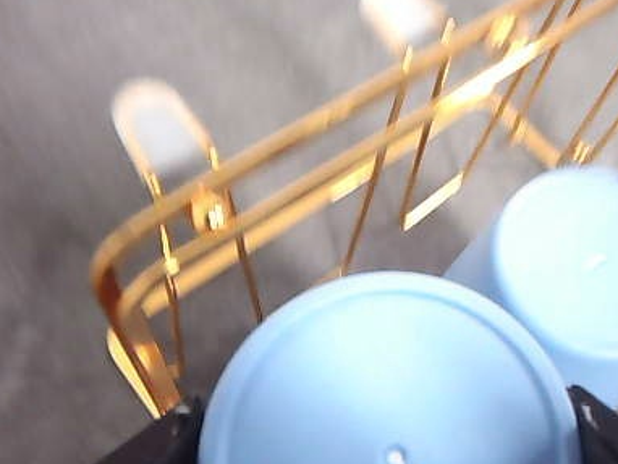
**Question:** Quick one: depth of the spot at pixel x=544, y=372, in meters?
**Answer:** I'd say 0.110 m.

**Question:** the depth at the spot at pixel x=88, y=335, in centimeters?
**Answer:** It's about 33.3 cm away.

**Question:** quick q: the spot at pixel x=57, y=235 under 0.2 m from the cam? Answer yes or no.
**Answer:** No.

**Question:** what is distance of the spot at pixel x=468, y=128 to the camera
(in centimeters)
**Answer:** It's 39.4 cm away.

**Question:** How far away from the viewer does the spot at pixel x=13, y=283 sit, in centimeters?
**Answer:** About 34.2 cm.

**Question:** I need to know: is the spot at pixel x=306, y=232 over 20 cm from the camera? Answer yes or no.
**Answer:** Yes.

